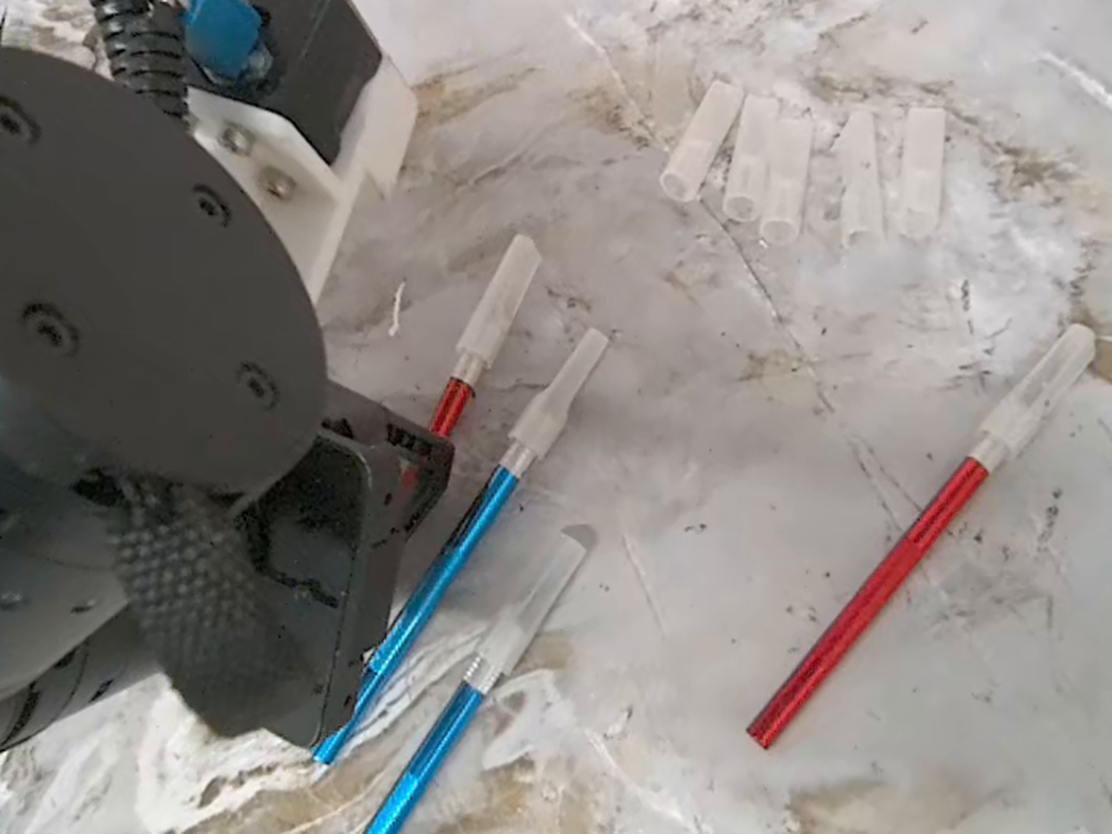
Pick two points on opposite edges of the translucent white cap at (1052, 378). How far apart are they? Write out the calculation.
Physical size ≈ 4.6 cm
Edges: (979, 461), (1092, 334)
Apparent size = √((1092 − 979)² + (461 − 334)²) = 170 px
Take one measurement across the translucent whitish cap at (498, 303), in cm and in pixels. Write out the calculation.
Physical size ≈ 4.9 cm
Edges: (461, 379), (531, 240)
Apparent size = √((531 − 461)² + (379 − 240)²) = 156 px
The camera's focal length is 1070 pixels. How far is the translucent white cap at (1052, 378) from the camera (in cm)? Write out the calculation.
Distance from the camera = focal length × physical size ÷ apparent size = 1070 × 4.6 ÷ 170 = 29.0 cm
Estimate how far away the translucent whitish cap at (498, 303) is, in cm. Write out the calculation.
Distance from the camera = focal length × physical size ÷ apparent size = 1070 × 4.9 ÷ 156 = 33.6 cm
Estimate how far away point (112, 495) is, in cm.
11.6
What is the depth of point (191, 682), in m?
0.134
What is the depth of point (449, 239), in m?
0.356
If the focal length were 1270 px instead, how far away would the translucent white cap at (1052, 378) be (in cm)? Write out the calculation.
Distance from the camera = focal length × physical size ÷ apparent size = 1270 × 4.6 ÷ 170 = 34.4 cm
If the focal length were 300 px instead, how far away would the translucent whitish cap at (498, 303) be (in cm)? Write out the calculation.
Distance from the camera = focal length × physical size ÷ apparent size = 300 × 4.9 ÷ 156 = 9.4 cm
